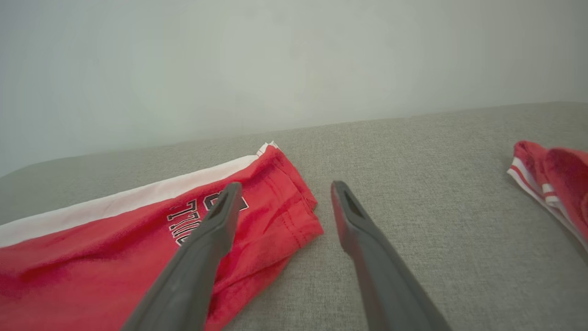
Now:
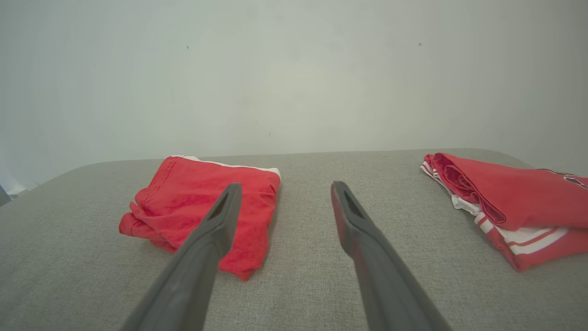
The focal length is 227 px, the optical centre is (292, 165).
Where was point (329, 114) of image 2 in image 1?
[319, 50]
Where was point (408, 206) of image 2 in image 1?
[509, 315]
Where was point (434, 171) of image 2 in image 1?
[550, 192]
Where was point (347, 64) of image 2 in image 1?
out of view
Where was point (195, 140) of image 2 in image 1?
[123, 102]
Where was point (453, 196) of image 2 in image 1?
out of view
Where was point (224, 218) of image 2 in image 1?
on the gripper
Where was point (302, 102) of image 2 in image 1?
[273, 30]
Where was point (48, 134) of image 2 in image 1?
out of view
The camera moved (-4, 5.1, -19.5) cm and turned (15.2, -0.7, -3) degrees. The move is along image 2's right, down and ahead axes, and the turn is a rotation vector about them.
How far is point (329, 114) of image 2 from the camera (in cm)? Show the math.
Match in image 1: (319, 50)
Lens distortion: small
Without the rotation = (319, 50) rotated by (-15.2, 0.7, 3) degrees = (323, 119)
Shift in x = 323 - 329 = -6 px, too small to triangulate
Estimated depth ≈ 56.6 cm
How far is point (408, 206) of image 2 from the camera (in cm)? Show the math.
Match in image 1: (509, 315)
Lens distortion: too large to triangulate
Estimated depth ≈ 27.2 cm
